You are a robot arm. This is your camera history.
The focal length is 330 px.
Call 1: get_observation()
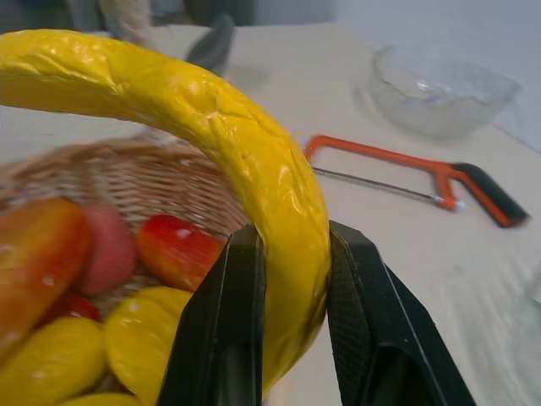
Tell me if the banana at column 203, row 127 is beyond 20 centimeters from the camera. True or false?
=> False
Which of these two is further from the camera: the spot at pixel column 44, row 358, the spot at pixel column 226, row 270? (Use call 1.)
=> spot at pixel column 44, row 358
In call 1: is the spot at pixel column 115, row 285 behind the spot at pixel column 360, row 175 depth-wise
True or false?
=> False
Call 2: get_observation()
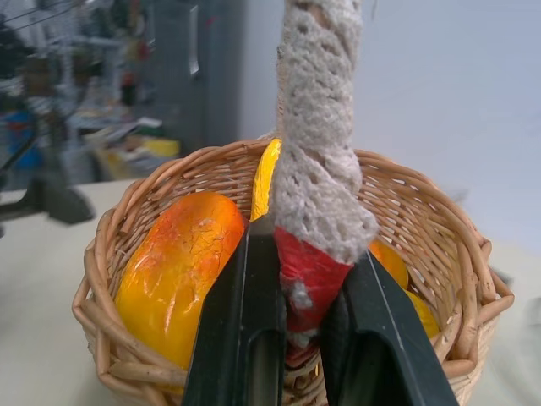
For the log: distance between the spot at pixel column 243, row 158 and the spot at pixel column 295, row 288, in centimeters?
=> 20.1
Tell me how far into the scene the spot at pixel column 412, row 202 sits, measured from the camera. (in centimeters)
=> 22.8
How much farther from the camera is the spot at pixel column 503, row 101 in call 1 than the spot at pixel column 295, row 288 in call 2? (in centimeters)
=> 40.7
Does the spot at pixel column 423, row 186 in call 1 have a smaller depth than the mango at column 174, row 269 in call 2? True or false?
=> False
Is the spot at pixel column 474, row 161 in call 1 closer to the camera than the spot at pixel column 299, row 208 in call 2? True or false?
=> False
